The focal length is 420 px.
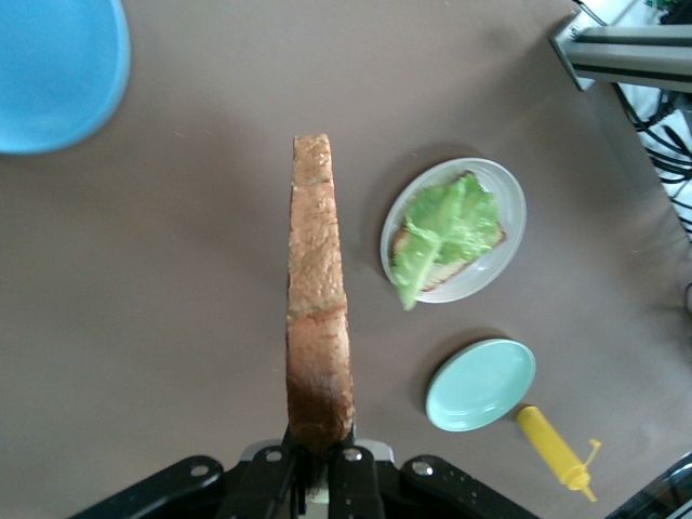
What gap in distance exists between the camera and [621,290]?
0.722m

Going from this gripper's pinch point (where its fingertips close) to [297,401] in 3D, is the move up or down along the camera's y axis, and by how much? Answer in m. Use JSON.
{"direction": "up", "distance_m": 0.024}

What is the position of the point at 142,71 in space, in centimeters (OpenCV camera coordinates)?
(-18.4, -17.0, 36.9)

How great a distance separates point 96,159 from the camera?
15.40 inches

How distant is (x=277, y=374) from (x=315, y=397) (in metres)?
0.495

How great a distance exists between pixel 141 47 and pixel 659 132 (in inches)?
25.24

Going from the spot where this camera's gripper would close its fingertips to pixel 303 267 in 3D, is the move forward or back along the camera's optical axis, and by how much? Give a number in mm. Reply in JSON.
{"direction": "back", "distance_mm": 32}

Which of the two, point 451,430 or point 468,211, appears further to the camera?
point 451,430

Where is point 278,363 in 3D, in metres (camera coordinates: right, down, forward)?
(-0.098, 0.138, 0.577)

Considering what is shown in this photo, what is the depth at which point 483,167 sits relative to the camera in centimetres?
49.8

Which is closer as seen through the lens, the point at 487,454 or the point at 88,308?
the point at 88,308

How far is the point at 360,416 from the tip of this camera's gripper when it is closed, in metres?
0.549

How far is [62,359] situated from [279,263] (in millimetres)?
272

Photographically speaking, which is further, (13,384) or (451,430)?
(451,430)

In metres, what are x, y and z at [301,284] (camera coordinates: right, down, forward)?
(-0.015, 0.006, 0.128)

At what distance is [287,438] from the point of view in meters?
0.129

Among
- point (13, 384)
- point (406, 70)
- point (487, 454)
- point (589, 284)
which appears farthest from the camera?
point (487, 454)

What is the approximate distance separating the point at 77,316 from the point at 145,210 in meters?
0.149

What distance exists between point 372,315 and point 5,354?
0.430 m

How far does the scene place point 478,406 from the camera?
2.459ft

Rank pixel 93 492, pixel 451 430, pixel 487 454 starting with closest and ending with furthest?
pixel 93 492 → pixel 451 430 → pixel 487 454

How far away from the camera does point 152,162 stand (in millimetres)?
408

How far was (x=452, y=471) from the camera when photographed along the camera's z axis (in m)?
0.107

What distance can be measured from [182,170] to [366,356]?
360 millimetres

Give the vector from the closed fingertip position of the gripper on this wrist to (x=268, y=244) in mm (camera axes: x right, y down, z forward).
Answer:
(-84, -84, 324)

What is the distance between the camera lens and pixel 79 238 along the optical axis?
16.58 inches

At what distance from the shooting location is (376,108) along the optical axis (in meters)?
0.448
